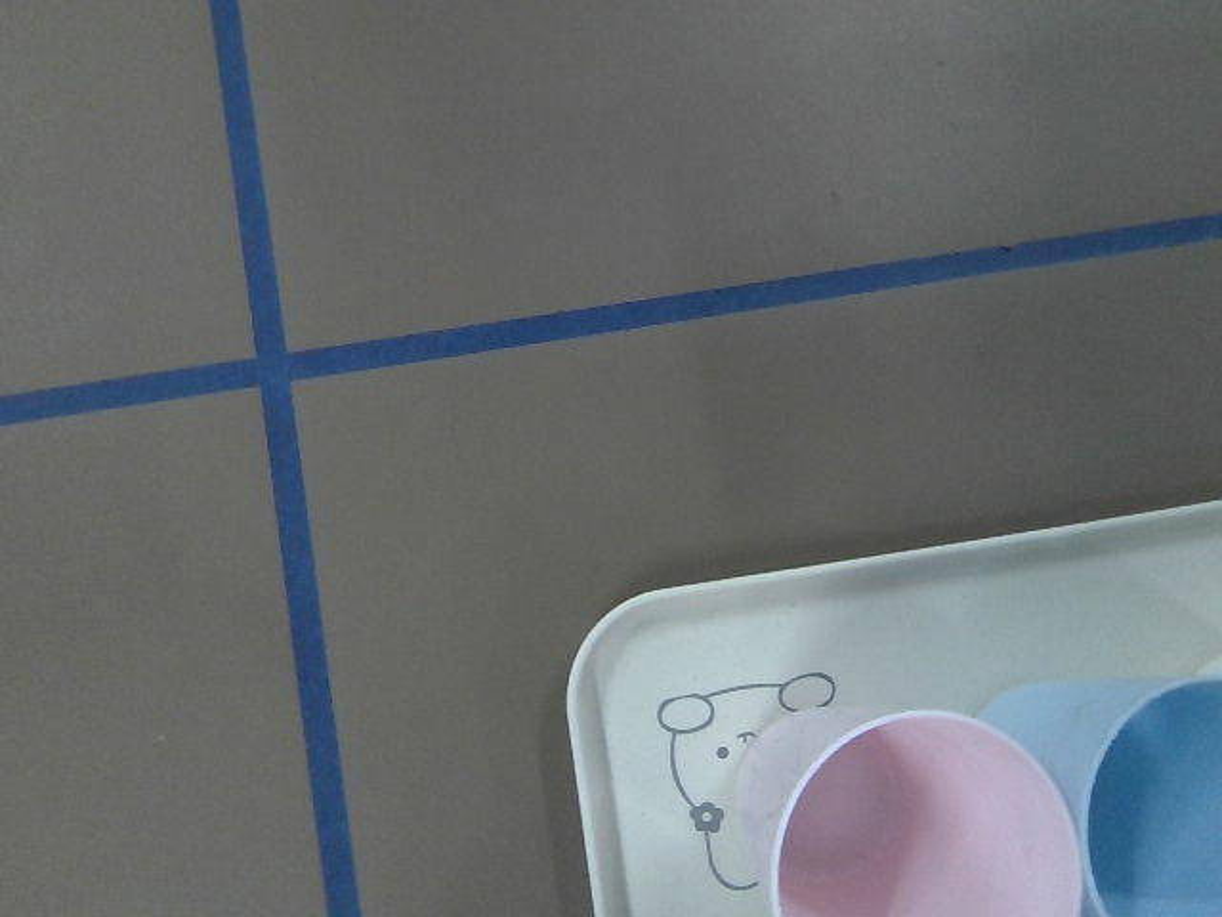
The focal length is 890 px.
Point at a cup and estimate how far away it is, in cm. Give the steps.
Position in the image: (913, 812)
Edges: (739, 811), (1066, 811)
Size in pixels = 1066 - 739 = 327 px
Actual size ≈ 9.5 cm
Distance from the camera = focal length * actual size / size in pixels = 890 * 9.5 / 327 = 25.9 cm
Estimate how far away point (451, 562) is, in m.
0.29
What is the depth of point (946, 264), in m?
0.33
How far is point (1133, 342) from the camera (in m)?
0.33
